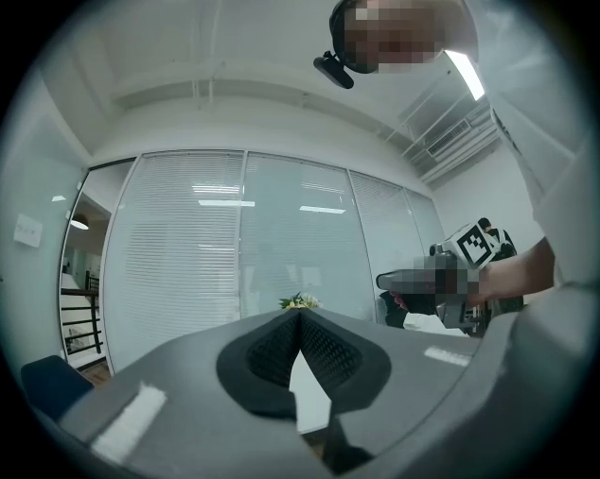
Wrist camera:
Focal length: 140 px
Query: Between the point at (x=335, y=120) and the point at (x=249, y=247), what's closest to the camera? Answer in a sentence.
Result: Looking at the point at (x=335, y=120) and the point at (x=249, y=247), what sits nearer the lens is the point at (x=249, y=247).
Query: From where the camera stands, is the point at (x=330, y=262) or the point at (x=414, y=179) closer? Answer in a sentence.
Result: Comparing the point at (x=330, y=262) and the point at (x=414, y=179), the smaller distance from the camera belongs to the point at (x=330, y=262).
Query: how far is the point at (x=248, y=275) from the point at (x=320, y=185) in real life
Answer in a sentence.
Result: In the real scene, the point at (x=320, y=185) and the point at (x=248, y=275) are separated by 99 cm, point to point.
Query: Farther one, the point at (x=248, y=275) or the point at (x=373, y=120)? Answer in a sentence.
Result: When the point at (x=248, y=275) and the point at (x=373, y=120) are compared by camera distance, the farther is the point at (x=373, y=120).
